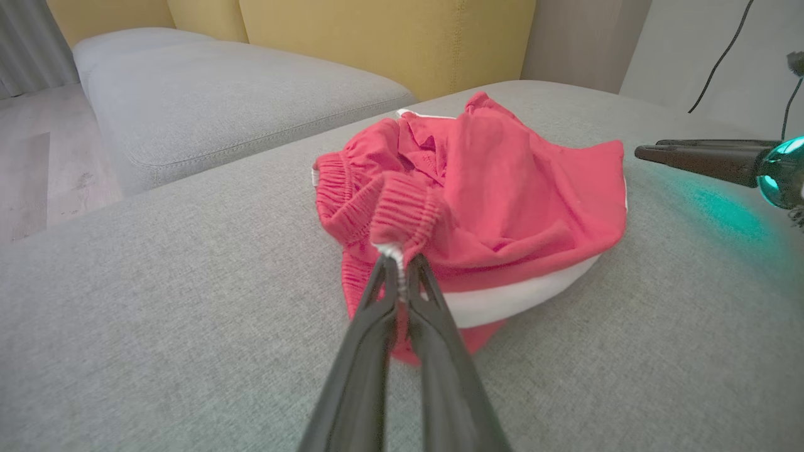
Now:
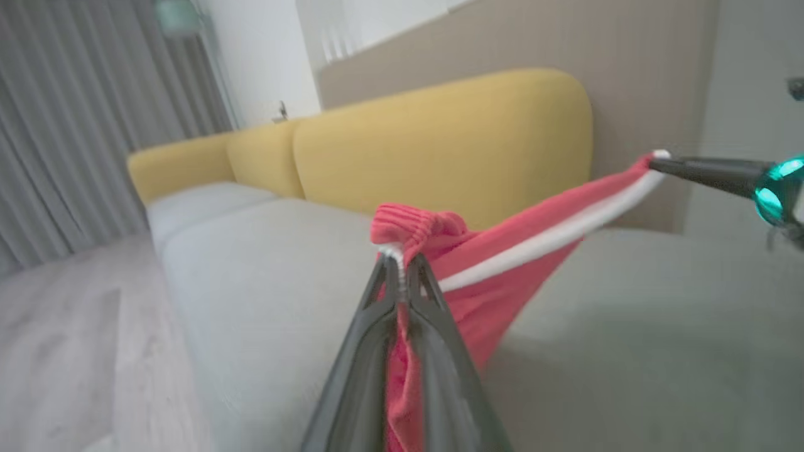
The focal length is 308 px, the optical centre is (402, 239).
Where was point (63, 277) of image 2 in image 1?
out of view
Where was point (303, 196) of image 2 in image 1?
[246, 39]
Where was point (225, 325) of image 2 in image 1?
[138, 112]
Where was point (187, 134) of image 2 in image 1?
out of view
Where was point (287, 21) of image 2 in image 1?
out of view
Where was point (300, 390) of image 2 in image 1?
[202, 153]
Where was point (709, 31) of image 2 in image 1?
out of view
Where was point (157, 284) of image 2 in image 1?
[89, 130]
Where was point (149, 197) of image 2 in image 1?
[75, 39]
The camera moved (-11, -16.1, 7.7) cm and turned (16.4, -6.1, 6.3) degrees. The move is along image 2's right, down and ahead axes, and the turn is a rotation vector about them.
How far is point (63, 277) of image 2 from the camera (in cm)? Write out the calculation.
Same point in image 1: out of view, so can't triangulate
Depth by eye ≈ 192.1 cm
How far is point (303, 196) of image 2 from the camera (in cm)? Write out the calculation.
Same point in image 1: (246, 39)
Lens distortion: small
With the camera's turn undone = (246, 39) rotated by (-16.4, 6.1, -6.3) degrees = (287, 166)
Disparity in y = 166 − 196 = -30 px
Pixels from centre = 166 − 239 = -73 px
Depth = (focal length × move down − pixels from centre × move ahead) / disparity = (308 × (-16.1) − (-73) × 7.7) / (-30) = (-4958.8 − (-562.1)) / (-30) = -4396.7 / (-30) = 146.6 cm
